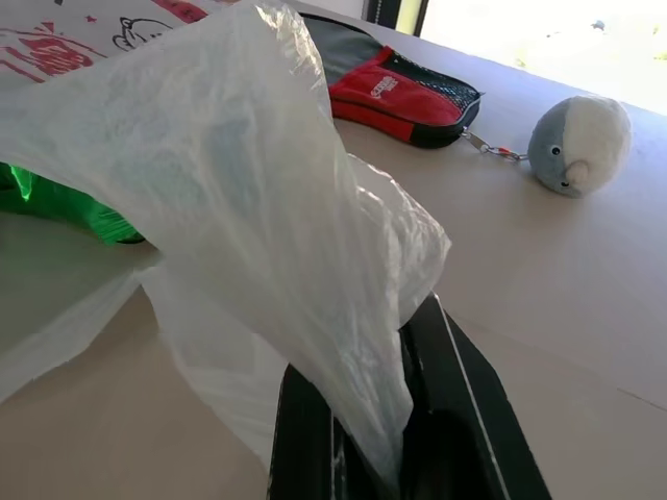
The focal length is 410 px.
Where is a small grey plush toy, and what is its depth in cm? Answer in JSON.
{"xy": [578, 141], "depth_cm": 31.4}
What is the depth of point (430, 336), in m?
0.065
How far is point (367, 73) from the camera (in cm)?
38.7
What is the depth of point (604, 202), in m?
0.339
